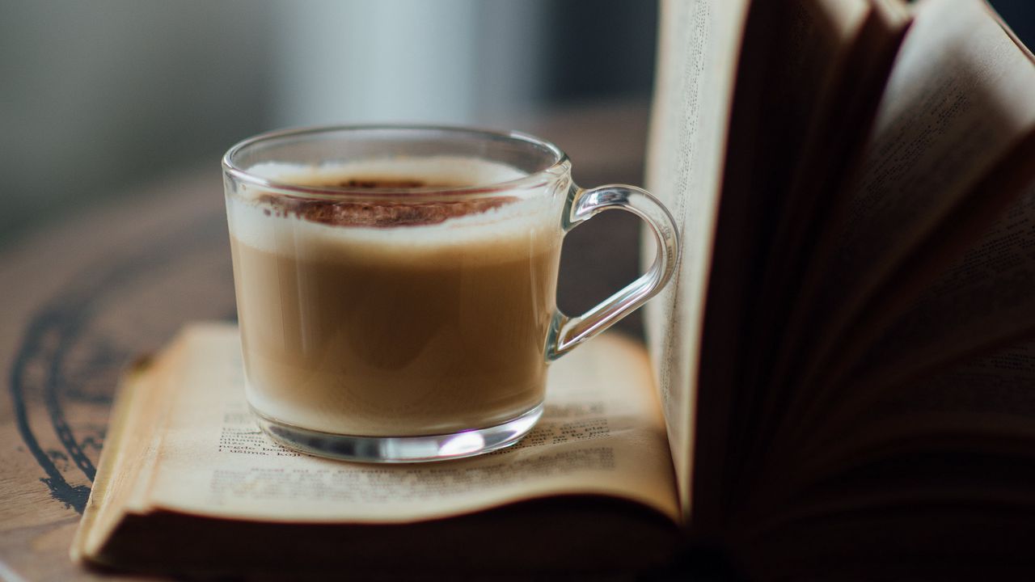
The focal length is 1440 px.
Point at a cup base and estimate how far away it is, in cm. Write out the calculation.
Position in the image: (401, 443)
Opposite edges: (266, 433), (531, 429)
Size in pixels = sqrt((531 - 266)^2 + (433 - 429)^2) = 265 px
Real size: about 6.6 cm
Distance from the camera = focal length * real size / size in pixels = 1440 * 6.6 / 265 = 35.9 cm
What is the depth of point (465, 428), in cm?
36.0
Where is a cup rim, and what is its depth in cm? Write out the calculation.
Position in the image: (394, 191)
Opposite edges: (222, 164), (568, 164)
Size in pixels = 568 - 222 = 346 px
Real size: about 8.3 cm
Distance from the camera = focal length * real size / size in pixels = 1440 * 8.3 / 346 = 34.5 cm
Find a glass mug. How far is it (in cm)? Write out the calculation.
Position in the image: (412, 284)
Opposite edges: (238, 306), (676, 247)
Size in pixels = sqrt((676 - 238)^2 + (306 - 247)^2) = 442 px
Real size: about 10.9 cm
Distance from the camera = focal length * real size / size in pixels = 1440 * 10.9 / 442 = 35.5 cm
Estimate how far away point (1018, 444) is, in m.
0.33
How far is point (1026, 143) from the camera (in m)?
0.29
